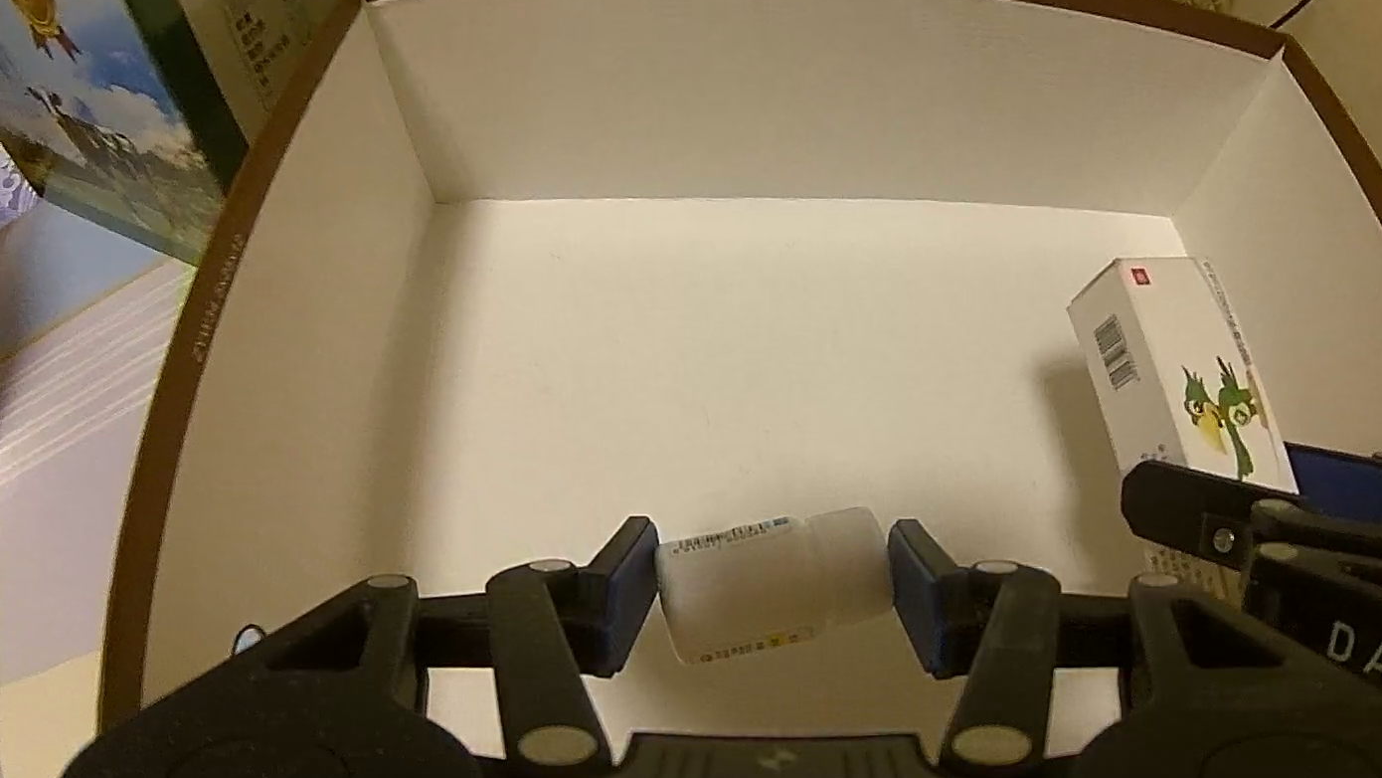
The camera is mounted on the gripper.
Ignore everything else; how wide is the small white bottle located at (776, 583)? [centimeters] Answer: 2.3 cm
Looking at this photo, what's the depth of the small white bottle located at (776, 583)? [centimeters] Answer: 13.1 cm
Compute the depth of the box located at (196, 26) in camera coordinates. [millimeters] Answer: 153 mm
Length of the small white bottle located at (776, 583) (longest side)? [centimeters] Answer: 4.3 cm
